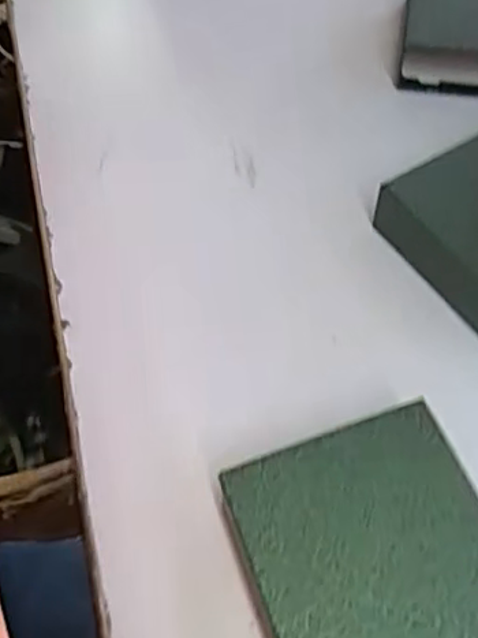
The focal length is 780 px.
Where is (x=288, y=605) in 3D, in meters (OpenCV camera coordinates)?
(0.017, 0.101, 0.293)

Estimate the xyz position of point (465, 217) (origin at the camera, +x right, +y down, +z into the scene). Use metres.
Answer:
(0.114, -0.052, 0.396)

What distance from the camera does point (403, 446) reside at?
1.071ft

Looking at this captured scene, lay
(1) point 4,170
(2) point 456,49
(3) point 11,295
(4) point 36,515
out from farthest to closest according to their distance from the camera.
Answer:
(1) point 4,170, (3) point 11,295, (4) point 36,515, (2) point 456,49

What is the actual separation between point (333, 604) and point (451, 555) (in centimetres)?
4.8

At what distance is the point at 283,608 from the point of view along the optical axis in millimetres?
293

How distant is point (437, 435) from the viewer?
1.082 feet

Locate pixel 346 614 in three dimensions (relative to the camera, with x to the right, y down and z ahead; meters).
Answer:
(0.038, 0.103, 0.292)

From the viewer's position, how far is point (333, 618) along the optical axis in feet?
0.955

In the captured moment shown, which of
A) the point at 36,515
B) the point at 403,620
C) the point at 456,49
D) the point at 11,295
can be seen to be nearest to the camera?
the point at 403,620

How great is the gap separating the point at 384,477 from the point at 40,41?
0.452 meters

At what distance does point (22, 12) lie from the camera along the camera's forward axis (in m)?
0.601

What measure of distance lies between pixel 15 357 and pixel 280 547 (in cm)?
60.1

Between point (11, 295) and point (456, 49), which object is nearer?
point (456, 49)

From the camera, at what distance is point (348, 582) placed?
297 millimetres

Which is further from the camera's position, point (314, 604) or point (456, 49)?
point (456, 49)

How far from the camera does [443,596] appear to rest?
297 mm

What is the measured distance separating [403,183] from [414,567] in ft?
0.624

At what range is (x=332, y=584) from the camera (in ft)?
0.974

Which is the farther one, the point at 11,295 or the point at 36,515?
the point at 11,295

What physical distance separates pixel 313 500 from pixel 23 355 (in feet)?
1.952

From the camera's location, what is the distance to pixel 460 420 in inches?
15.03

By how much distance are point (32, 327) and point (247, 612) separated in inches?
22.28
